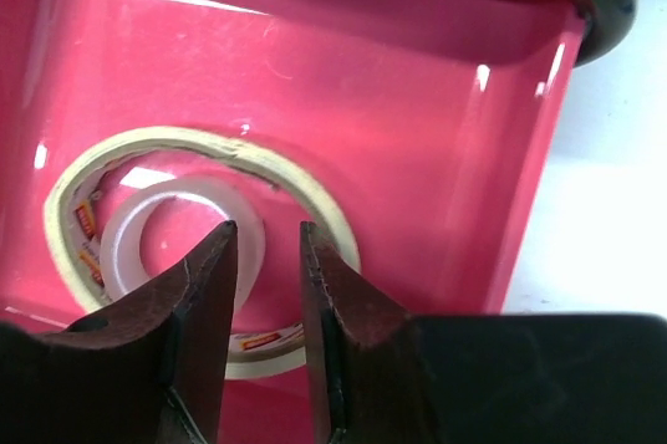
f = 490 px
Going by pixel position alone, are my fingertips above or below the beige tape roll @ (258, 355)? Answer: The fingertips appear above the beige tape roll @ (258, 355) in the picture.
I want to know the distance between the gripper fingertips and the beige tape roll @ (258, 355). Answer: 4.1 centimetres in a straight line.
